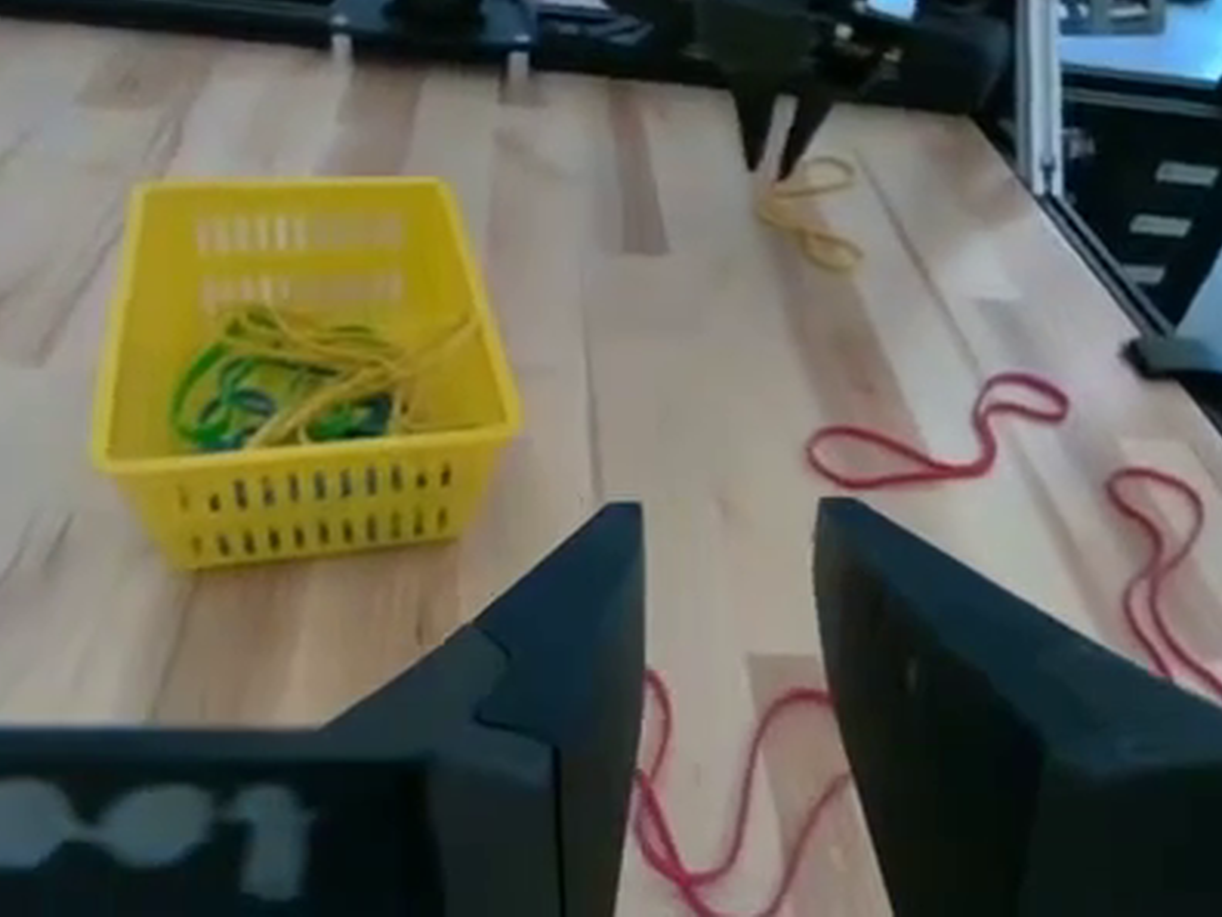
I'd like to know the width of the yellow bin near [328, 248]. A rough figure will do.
Around 0.11m across.
